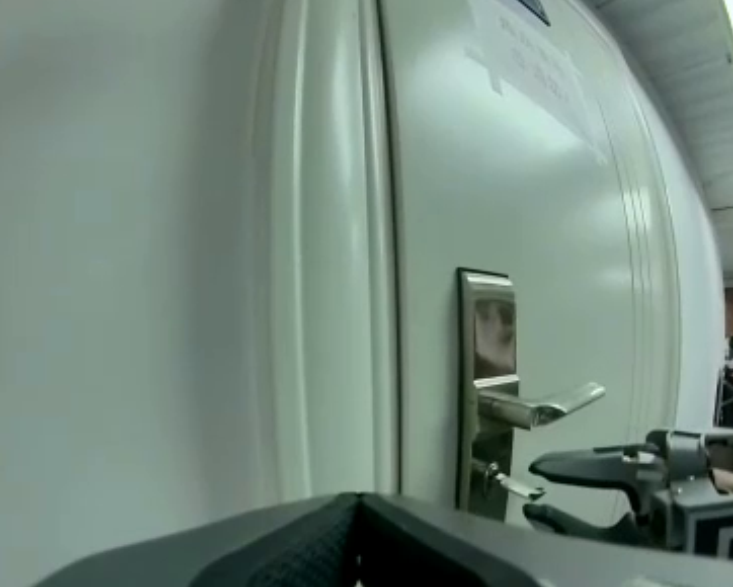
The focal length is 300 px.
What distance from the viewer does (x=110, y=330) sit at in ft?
0.48

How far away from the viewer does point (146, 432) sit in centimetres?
14.5

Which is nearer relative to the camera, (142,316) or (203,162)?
(142,316)

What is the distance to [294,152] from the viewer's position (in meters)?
0.19

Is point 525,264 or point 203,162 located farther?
point 525,264

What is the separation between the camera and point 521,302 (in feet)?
1.00

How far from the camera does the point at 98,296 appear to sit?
0.476ft

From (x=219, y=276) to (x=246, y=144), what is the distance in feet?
0.31

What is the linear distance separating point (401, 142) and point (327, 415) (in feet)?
0.75

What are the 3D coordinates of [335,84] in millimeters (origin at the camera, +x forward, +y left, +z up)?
(222, 23, 164)

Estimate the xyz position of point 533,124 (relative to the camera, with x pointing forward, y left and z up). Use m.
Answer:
(0.369, -0.220, 0.233)

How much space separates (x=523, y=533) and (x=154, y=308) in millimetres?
203

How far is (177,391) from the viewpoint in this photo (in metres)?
0.16

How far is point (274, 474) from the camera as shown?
163 millimetres

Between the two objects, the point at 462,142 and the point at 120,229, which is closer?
the point at 120,229

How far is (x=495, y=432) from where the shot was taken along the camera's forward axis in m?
0.25

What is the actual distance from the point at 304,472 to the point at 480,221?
0.26m

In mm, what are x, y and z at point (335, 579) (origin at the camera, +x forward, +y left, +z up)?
(72, 10, -92)

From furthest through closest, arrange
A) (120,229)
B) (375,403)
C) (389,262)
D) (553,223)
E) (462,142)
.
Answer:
(553,223) → (462,142) → (389,262) → (375,403) → (120,229)

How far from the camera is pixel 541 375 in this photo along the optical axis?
31.3cm

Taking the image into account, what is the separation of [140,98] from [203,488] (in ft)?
0.87

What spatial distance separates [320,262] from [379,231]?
0.06 meters

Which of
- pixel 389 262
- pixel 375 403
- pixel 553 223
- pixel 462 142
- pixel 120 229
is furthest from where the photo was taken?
pixel 553 223
